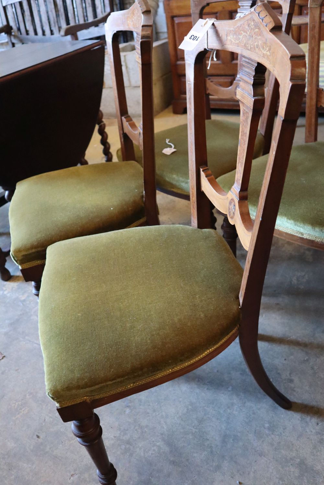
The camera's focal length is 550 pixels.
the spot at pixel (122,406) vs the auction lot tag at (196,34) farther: The spot at pixel (122,406).
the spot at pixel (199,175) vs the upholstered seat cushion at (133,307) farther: The spot at pixel (199,175).
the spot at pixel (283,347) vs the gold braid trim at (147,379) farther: The spot at pixel (283,347).
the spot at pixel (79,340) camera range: 98 cm.
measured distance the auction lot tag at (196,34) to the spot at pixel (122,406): 86 cm.
